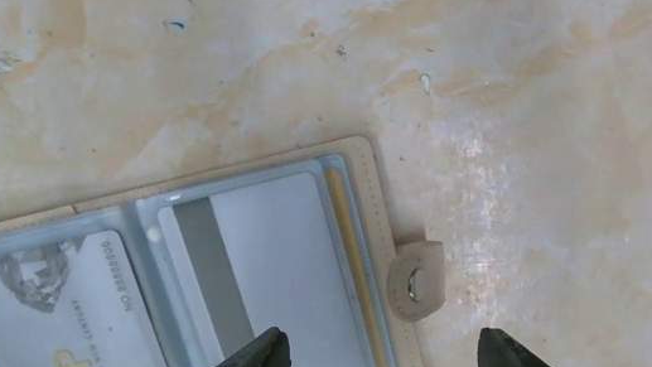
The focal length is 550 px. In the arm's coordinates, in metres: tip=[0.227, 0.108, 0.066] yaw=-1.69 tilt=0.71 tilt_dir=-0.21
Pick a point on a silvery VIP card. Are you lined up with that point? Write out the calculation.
Silvery VIP card: at (52, 295)
Going straight down, the gripper lands at: (377, 294)
Gap right in the picture ≈ -0.110 m
Gap up in the picture ≈ 0.002 m
Picture right, in the arm's axes = (cos(yaw), sin(yaw)) = (cos(-1.69), sin(-1.69)) = (-0.119, -0.993)
Picture up, in the arm's axes = (-sin(yaw), cos(yaw)) = (0.993, -0.119)
Move = gap right × picture right + gap up × picture up = -0.110 × (-0.119, -0.993) + 0.002 × (0.993, -0.119) = (0.015, 0.109) m
Goal = tip + move = (0.227, 0.108) + (0.015, 0.109) = (0.242, 0.217) m
Length of the move = √(0.015² + 0.109²) = 0.110 m
Lined up (within 0.02 m)? 0.110 ≥ 0.02, so no
